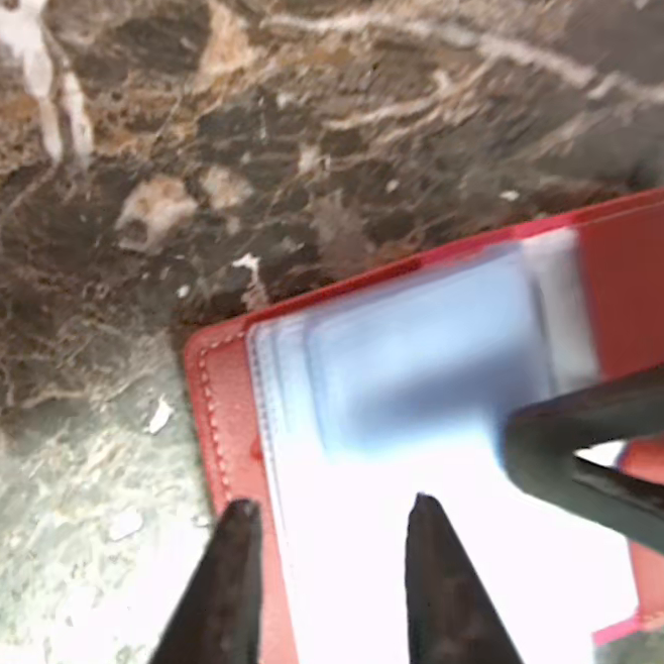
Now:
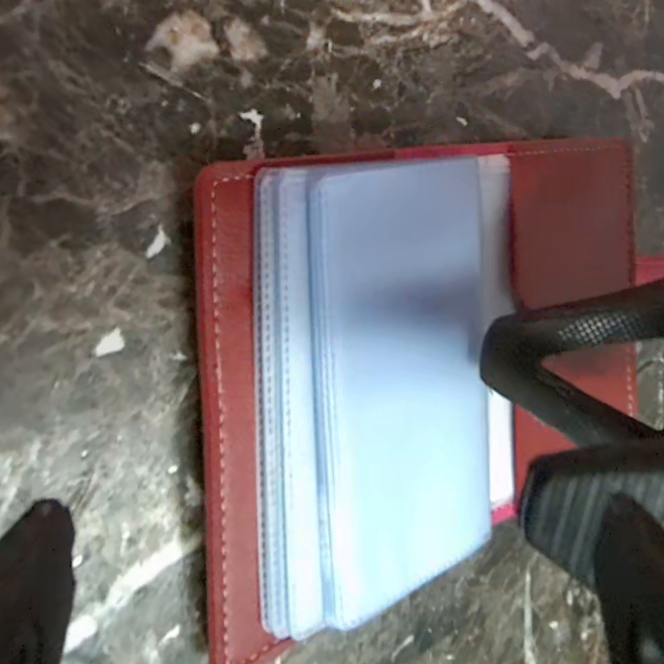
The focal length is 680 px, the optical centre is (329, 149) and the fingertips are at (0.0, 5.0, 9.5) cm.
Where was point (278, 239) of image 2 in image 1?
[281, 394]
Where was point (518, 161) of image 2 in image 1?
[588, 230]
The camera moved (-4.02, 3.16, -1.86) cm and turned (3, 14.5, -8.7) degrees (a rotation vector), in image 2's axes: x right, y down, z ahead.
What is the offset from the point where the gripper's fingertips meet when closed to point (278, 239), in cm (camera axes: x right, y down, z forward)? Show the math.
In image 1: (281, 394)
Lens distortion: small
Corrected for the turn = (281, 394) rotated by (-3, -14.5, 8.7) degrees = (55, 427)
Parallax in x = 55 − 278 = -223 px
Pixels from centre = 55 − 329 = -274 px
Depth = (focal length × move right − pixels from centre × move ahead) ÷ parallax = (680 × (-4.02) − (-274) × (-1.86)) ÷ (-223) = (-2733.6 − 509.64) ÷ (-223) = -3243.24 ÷ (-223) = 14.5 cm
Right of the camera = (x − centre x) × depth ÷ focal length = (278 − 329) × 14.5 ÷ 680 = -1.1 cm
Down from the camera = (y − centre y) × depth ÷ focal length = (239 − 149) × 14.5 ÷ 680 = 1.9 cm
From the fingertips = (right, down, depth) − fingertips = (-1.1, 1.9, 14.5) − (0.0, 5.0, 9.5) = (-1.1, -3.1, 5.0) cm
If I closed now, would that point be between the fingertips? no
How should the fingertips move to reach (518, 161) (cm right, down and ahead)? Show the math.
In image 1: (588, 230)
Lens distortion: small
Corrected for the turn = (588, 230) rotated by (-3, -14.5, 8.7) degrees = (390, 284)
Parallax in x = 390 − 518 = -128 px
Pixels from centre = 390 − 329 = 61 px
Depth = (focal length × move right − pixels from centre × move ahead) ÷ parallax = (680 × (-4.02) − 61 × (-1.86)) ÷ (-128) = (-2733.6 − (-113.46)) ÷ (-128) = -2620.14 ÷ (-128) = 20.5 cm
Right of the camera = (x − centre x) × depth ÷ focal length = (518 − 329) × 20.5 ÷ 680 = 5.7 cm
Down from the camera = (y − centre y) × depth ÷ focal length = (161 − 149) × 20.5 ÷ 680 = 0.4 cm
From the fingertips = (right, down, depth) − fingertips = (5.7, 0.4, 20.5) − (0.0, 5.0, 9.5) = (5.7, -4.6, 11.0) cm
If I closed now, would that point be between the fingertips? no
